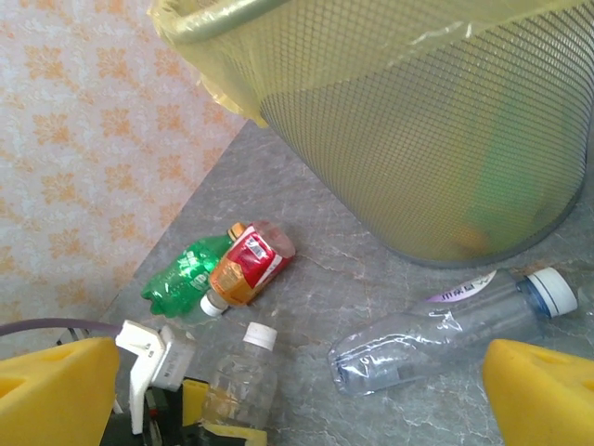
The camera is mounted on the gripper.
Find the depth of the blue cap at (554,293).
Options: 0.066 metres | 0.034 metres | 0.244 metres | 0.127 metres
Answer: 0.244 metres
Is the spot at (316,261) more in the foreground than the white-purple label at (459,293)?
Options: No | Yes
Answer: No
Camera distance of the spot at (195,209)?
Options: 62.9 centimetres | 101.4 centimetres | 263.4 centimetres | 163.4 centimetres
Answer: 62.9 centimetres
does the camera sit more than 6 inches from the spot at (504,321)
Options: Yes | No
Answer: Yes
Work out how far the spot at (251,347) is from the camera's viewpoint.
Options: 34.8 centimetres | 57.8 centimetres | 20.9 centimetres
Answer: 34.8 centimetres
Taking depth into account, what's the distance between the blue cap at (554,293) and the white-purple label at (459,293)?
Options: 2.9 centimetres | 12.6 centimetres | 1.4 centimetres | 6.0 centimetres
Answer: 6.0 centimetres
